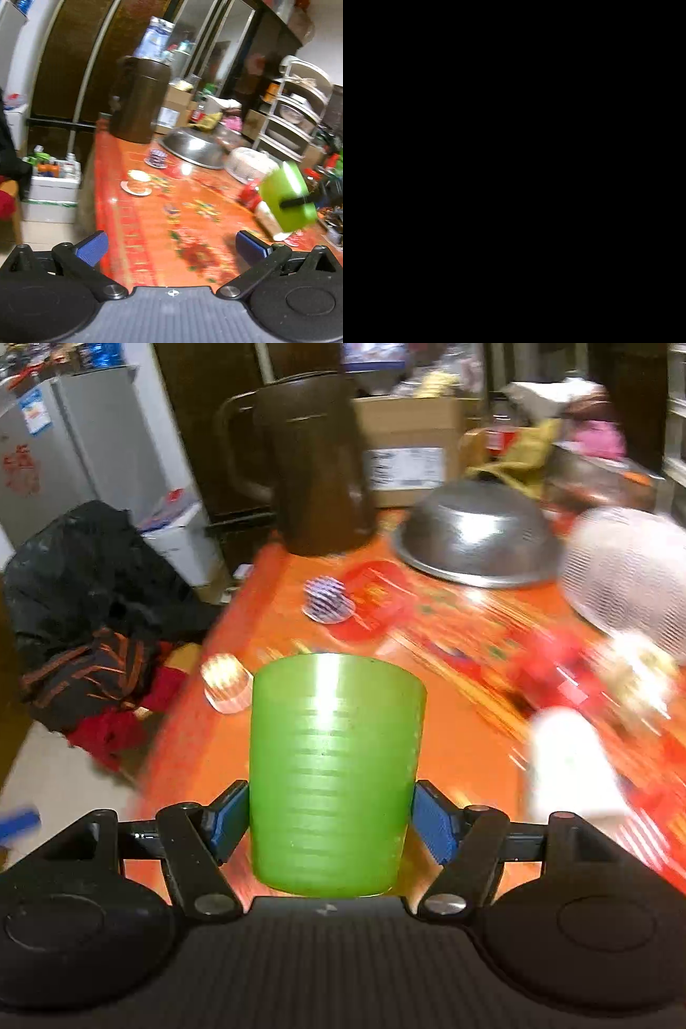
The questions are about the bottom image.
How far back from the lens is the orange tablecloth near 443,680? About 35.1 centimetres
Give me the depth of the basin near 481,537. About 44.1 centimetres
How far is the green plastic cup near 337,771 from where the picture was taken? About 11.3 centimetres
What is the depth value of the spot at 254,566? About 55.7 centimetres
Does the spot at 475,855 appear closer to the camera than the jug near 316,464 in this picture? Yes
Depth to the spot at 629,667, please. About 25.2 centimetres
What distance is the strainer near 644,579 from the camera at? About 30.4 centimetres
